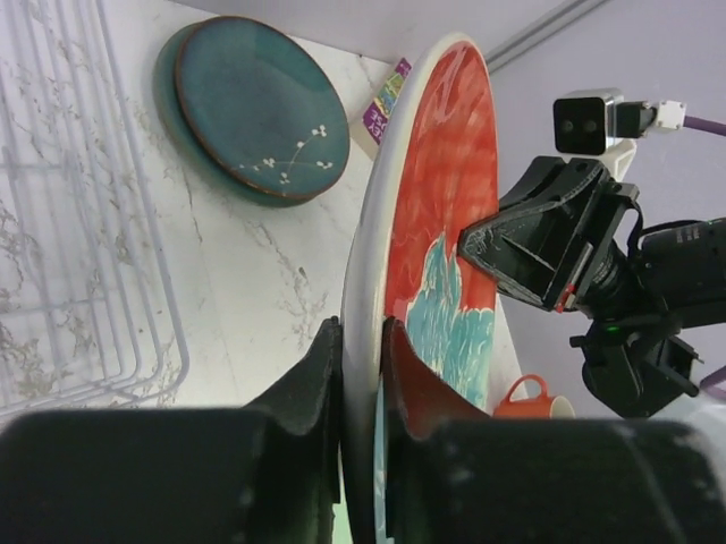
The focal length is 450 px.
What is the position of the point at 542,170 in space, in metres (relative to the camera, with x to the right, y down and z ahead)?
(0.119, -0.071, 0.305)

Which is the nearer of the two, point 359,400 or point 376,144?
point 359,400

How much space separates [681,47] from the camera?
617 millimetres

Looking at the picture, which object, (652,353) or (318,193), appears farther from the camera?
(318,193)

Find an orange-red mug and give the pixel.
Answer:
(533, 397)

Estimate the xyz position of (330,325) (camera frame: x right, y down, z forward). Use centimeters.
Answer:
(-1.2, 1.6, 13.3)

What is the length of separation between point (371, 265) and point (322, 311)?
417mm

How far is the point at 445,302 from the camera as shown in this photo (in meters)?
0.229

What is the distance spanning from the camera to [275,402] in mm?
80

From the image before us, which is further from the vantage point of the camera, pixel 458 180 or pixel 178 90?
pixel 178 90

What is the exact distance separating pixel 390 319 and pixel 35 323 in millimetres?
324

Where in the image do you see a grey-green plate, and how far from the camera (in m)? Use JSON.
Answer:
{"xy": [171, 91], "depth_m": 0.428}

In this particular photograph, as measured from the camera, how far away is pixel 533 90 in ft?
2.508

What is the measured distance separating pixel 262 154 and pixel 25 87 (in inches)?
8.30

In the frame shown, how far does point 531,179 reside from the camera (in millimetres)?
303

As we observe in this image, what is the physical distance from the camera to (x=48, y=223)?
353mm

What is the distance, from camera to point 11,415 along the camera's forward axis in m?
0.311

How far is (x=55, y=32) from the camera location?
1.281ft

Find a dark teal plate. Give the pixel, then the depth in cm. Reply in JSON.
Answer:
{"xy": [255, 107], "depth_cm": 50.0}

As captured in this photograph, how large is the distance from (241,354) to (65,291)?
0.159m
